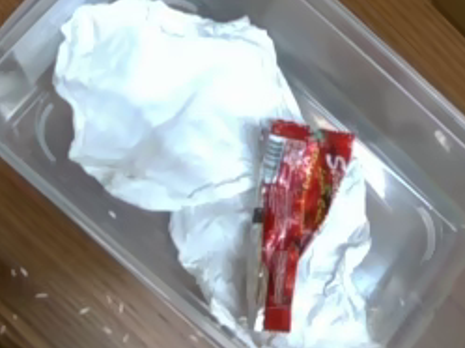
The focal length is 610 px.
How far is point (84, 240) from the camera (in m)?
0.396
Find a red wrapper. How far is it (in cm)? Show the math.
Pixel: (284, 217)
Endpoints: (284, 332), (310, 128)
Size in the image = sqrt((310 - 284)^2 + (332 - 128)^2) = 206 px
Physical size ≈ 13.2 cm
Distance = focal length * physical size / size in the image = 610 * 13.2 / 206 = 39.1 cm
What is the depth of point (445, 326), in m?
0.420
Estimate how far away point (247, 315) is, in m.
0.373
